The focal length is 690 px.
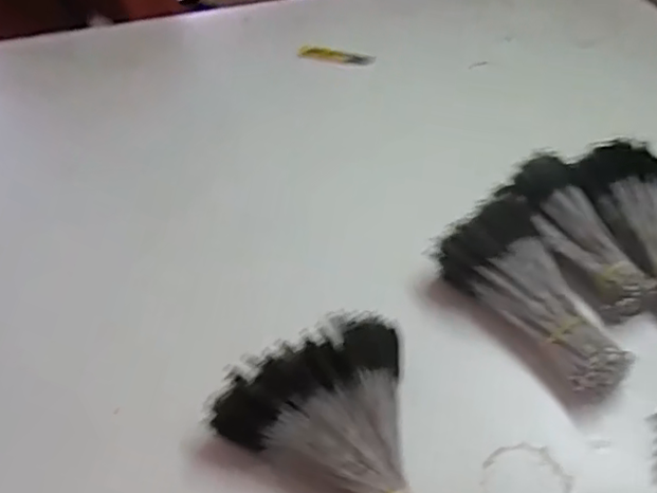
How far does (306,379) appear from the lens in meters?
0.568

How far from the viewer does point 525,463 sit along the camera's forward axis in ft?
1.767

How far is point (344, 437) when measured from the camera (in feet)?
1.764

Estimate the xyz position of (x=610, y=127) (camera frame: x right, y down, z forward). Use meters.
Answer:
(0.390, -0.164, 0.941)

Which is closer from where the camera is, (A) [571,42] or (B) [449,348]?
(B) [449,348]

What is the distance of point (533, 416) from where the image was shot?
564 millimetres

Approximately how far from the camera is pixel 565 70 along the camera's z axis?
101.6 centimetres

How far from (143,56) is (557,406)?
2.963ft

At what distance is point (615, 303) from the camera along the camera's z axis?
62.9 centimetres

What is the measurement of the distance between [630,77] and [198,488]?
32.13 inches

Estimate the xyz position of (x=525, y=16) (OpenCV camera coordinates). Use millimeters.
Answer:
(329, -384, 1145)

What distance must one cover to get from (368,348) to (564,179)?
0.948ft

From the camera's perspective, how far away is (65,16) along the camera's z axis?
1.585 meters

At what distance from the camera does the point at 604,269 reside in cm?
65.5

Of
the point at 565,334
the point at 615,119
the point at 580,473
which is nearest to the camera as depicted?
the point at 580,473

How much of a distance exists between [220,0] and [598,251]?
3.948 feet

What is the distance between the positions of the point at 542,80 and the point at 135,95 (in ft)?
2.071

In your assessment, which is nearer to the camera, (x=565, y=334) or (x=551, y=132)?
(x=565, y=334)

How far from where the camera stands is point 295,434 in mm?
541

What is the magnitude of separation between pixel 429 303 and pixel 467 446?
0.146 metres

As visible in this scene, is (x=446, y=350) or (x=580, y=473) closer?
(x=580, y=473)

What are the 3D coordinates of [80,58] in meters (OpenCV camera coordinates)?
(-0.412, -0.313, 1.180)

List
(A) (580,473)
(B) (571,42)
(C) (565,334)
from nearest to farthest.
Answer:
(A) (580,473) < (C) (565,334) < (B) (571,42)
